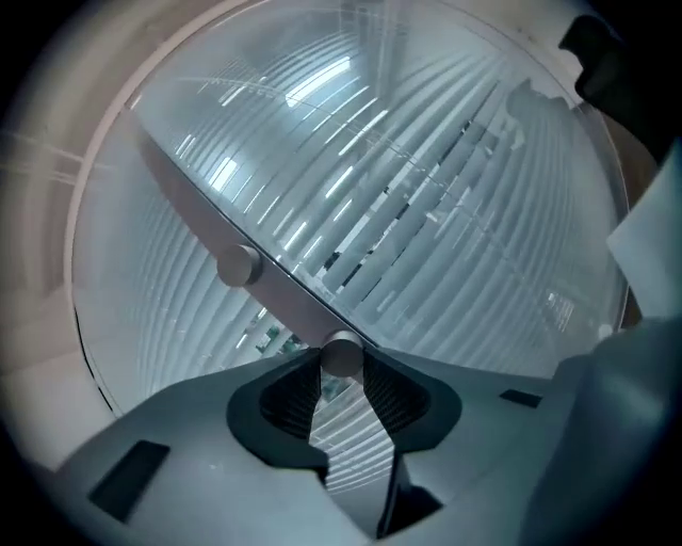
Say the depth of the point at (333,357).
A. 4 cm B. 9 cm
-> B. 9 cm
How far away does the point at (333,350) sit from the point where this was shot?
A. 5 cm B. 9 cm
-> B. 9 cm
